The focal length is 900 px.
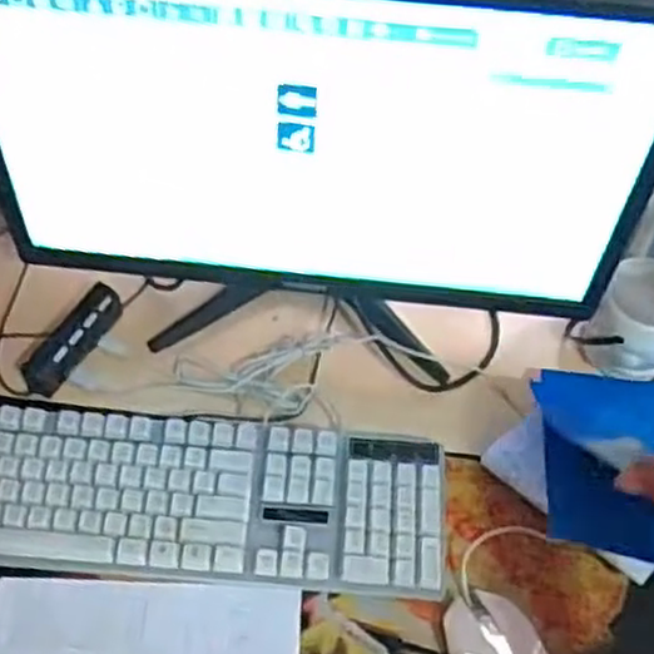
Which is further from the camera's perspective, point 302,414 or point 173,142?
point 302,414

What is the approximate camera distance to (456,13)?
529mm

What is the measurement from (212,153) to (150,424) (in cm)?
22.3

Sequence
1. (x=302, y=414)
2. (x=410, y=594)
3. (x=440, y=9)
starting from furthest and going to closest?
(x=302, y=414) > (x=410, y=594) > (x=440, y=9)

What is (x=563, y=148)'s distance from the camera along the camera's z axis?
59.0cm

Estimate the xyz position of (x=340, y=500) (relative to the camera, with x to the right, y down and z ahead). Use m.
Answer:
(0.010, 0.132, 0.680)

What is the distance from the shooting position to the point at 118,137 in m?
0.634

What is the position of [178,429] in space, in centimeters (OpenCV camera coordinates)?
(-11.8, 8.1, 70.8)

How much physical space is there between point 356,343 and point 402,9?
0.319 m

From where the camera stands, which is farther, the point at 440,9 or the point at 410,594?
the point at 410,594

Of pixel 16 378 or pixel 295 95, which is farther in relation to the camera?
pixel 16 378

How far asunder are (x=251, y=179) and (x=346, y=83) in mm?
108

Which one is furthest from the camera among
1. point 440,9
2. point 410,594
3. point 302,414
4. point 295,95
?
point 302,414

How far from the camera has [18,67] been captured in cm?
58.3

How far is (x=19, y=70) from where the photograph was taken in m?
0.586

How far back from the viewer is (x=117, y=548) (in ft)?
2.152

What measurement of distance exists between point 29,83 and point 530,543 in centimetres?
49.0

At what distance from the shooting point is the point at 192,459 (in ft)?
2.279

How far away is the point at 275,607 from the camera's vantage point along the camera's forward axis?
0.647m

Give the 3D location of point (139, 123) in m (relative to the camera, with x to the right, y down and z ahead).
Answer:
(-0.130, -0.141, 0.621)

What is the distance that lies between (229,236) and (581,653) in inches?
15.92

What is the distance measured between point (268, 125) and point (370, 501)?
28.8cm

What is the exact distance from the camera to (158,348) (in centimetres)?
78.4
